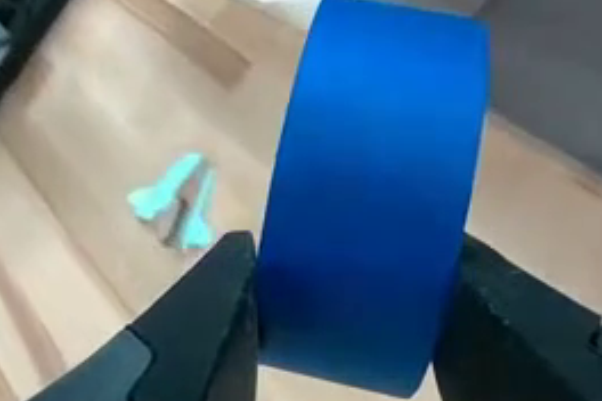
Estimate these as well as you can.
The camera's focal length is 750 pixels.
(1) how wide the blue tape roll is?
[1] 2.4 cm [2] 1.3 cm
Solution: [1] 2.4 cm
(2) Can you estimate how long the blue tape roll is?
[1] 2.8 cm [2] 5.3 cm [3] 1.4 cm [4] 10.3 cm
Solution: [2] 5.3 cm
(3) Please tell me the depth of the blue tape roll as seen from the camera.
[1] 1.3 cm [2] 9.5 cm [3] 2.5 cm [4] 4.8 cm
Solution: [2] 9.5 cm
